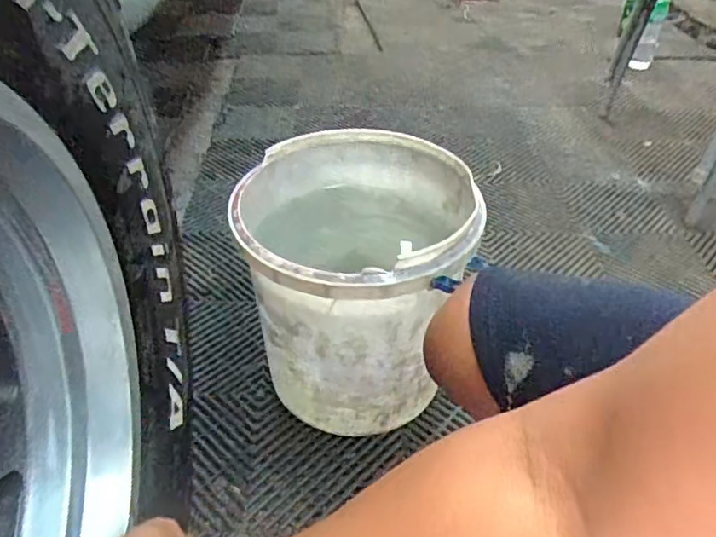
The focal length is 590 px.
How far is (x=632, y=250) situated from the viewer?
3.894 ft

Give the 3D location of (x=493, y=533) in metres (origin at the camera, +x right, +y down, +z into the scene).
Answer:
(0.057, 0.110, 0.248)

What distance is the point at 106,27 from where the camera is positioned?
15.53 inches

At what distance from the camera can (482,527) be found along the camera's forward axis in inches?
9.86

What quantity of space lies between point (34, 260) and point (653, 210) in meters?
1.236

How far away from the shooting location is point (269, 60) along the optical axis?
78.58 inches

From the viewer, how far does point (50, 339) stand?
463 mm

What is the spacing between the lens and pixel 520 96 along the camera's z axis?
5.702 ft

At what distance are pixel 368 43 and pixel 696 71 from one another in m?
1.101

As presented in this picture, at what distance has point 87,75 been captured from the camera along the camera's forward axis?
1.226ft

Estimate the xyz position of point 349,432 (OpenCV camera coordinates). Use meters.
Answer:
(-0.012, 0.223, 0.806)

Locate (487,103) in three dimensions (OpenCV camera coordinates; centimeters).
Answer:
(37.3, -47.7, 171.5)

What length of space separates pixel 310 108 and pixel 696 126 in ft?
3.468

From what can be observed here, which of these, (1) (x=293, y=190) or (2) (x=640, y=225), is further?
(2) (x=640, y=225)

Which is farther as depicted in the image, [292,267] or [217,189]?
[217,189]

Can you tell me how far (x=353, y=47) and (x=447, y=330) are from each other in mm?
1698

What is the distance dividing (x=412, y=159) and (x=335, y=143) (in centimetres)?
10.8

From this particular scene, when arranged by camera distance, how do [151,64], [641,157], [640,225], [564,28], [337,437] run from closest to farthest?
[337,437], [640,225], [641,157], [151,64], [564,28]

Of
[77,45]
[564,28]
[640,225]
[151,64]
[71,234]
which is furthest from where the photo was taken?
[564,28]

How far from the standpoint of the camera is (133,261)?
0.489m

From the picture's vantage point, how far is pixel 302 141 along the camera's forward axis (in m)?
0.797

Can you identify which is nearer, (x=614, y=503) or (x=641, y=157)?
(x=614, y=503)

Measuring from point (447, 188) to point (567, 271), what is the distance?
45.6 centimetres
